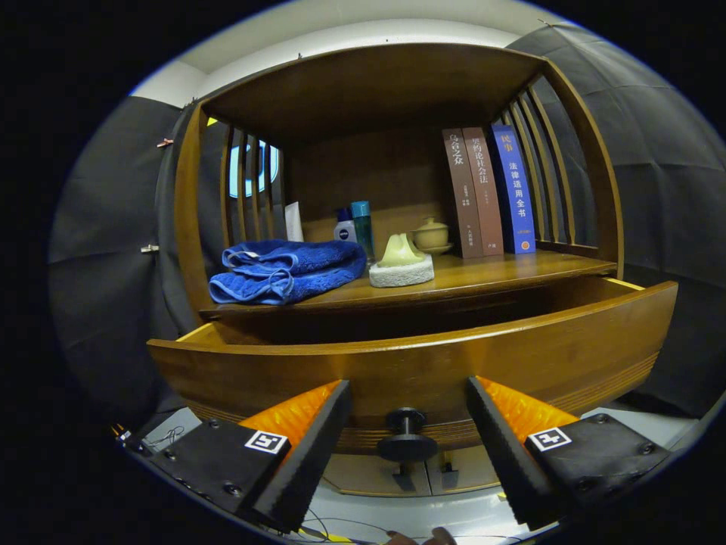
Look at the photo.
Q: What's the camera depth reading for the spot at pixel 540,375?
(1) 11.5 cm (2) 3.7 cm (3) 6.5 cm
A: (1)
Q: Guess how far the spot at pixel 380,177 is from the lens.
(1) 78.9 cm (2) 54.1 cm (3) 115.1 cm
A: (2)
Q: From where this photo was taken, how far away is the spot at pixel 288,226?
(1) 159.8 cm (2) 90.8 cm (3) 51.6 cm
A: (3)
